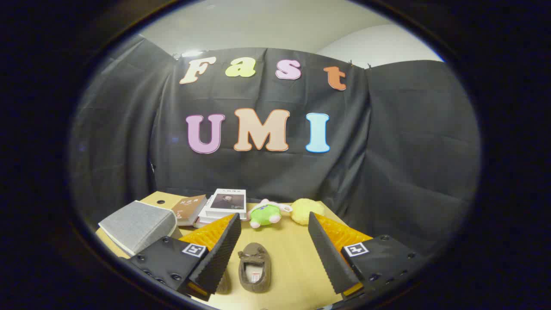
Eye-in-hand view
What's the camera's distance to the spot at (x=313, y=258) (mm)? 342 millimetres
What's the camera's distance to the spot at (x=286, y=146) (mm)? 954 millimetres
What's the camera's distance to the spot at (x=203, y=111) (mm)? 847 millimetres
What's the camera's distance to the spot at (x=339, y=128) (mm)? 969 millimetres
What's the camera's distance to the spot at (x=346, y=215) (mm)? 1026 millimetres
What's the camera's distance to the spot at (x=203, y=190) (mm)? 920 millimetres
